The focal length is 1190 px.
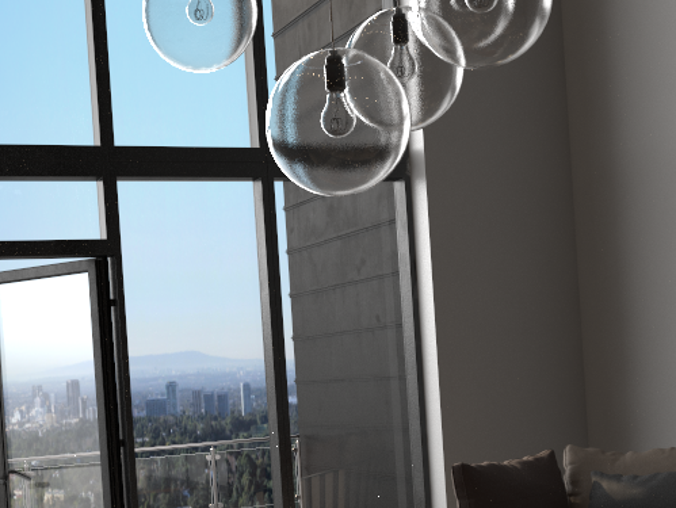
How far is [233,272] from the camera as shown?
627 centimetres

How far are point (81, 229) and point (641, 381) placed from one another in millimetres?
3052

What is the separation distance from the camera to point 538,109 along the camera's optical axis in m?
6.92

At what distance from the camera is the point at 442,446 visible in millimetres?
6403

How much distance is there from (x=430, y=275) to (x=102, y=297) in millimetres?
1782

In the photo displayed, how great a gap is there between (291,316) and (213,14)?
4.05 metres

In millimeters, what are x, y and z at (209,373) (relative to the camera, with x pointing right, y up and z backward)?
(-672, -622, -6143)

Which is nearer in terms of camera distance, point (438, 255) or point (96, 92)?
point (96, 92)

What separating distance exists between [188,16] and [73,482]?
406 centimetres

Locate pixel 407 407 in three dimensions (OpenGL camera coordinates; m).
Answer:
(0.39, -0.86, -6.64)

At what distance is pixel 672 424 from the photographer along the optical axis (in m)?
6.21

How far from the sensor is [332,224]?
6.56 meters

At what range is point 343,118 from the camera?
74.0 inches

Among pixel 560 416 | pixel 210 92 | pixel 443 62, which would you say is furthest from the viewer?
pixel 560 416

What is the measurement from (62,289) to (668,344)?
314 cm

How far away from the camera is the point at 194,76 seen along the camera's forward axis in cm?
631

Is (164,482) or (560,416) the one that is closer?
(164,482)

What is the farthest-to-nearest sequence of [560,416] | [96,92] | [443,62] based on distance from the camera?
[560,416], [96,92], [443,62]

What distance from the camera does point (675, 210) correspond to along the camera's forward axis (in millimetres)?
6217

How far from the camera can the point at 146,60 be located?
20.4 feet

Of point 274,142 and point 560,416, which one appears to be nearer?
point 274,142

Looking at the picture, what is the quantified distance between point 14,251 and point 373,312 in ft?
6.63

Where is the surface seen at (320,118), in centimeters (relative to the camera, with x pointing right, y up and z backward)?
(-3, 21, -188)
